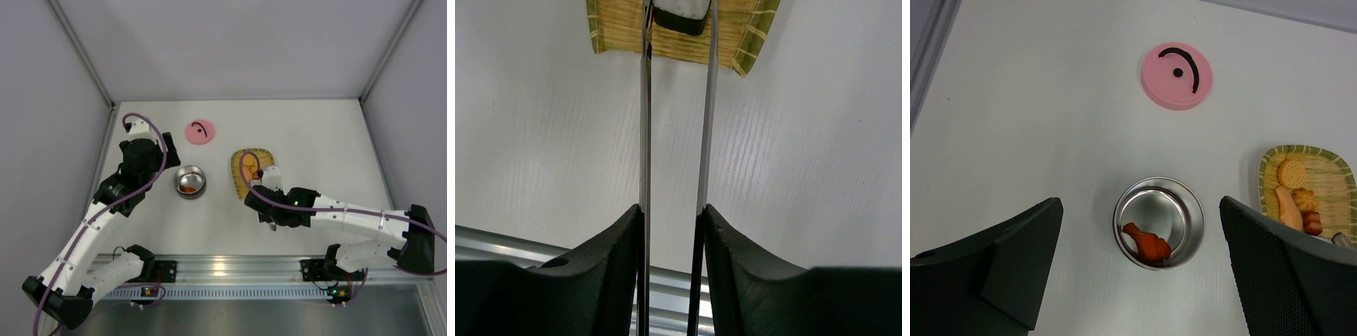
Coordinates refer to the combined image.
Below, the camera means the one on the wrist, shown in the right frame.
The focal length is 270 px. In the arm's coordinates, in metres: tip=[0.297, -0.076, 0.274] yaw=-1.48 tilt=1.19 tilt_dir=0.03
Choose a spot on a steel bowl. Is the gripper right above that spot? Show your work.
Steel bowl: at (1189, 217)
Where the gripper would land: (1115, 234)
Gap right in the image ≈ 0.106 m
Gap up in the image ≈ 0.028 m
Image right, in the arm's axes = (cos(yaw), sin(yaw)) = (cos(-1.48), sin(-1.48)) = (0.091, -0.996)
Image up, in the arm's axes = (-sin(yaw), cos(yaw)) = (0.996, 0.091)
Move = gap right · image right + gap up · image up = 0.106 · (0.091, -0.996) + 0.028 · (0.996, 0.091) = (0.038, -0.103) m
Target = tip + move = (0.297, -0.076) + (0.038, -0.103) = (0.335, -0.179) m
Length of the move = √(0.038² + (-0.103)²) = 0.110 m
Lined up (within 0.02 m)? 0.110 ≥ 0.02, so no
